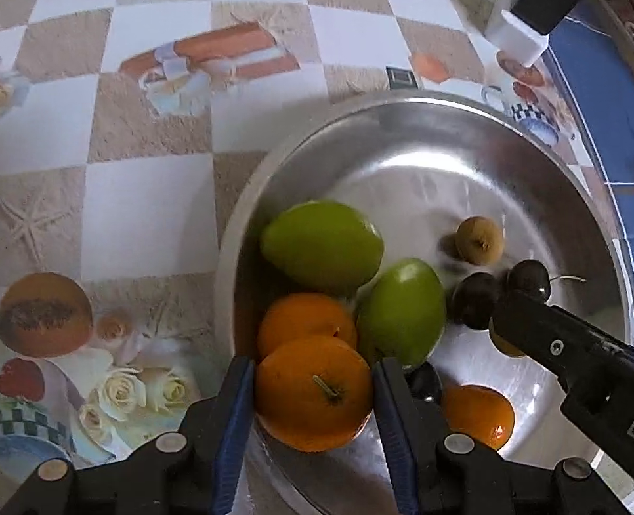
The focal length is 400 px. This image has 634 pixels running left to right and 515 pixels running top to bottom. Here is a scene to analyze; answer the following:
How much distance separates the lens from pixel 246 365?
111 mm

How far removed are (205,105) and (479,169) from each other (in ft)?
0.534

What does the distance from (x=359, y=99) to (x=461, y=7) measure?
0.204 metres

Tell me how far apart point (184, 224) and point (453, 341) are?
146 millimetres

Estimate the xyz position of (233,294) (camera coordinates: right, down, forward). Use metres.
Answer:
(-0.031, 0.014, 0.147)

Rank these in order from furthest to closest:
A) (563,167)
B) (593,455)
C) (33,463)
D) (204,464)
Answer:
(563,167)
(593,455)
(33,463)
(204,464)

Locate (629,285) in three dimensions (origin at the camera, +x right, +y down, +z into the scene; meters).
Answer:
(0.240, 0.021, 0.241)

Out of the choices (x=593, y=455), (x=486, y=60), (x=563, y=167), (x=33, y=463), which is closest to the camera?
(x=33, y=463)

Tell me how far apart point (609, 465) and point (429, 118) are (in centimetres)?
26.6

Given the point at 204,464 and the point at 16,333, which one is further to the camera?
the point at 16,333

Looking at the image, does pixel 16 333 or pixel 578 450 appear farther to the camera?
pixel 578 450

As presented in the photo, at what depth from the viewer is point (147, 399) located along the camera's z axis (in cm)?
15.6

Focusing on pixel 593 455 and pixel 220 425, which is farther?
pixel 593 455

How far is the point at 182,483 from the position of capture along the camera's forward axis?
67 mm

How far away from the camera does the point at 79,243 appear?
0.168 metres

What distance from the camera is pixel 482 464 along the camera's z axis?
0.066 metres

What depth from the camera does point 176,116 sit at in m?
0.197

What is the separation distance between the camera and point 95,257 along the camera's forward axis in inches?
6.63

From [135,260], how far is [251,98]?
0.108 m

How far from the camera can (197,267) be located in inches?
7.04

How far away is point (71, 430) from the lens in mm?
143

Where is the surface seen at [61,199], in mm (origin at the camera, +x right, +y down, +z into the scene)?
(-127, -29, 171)

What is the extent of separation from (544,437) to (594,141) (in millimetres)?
250
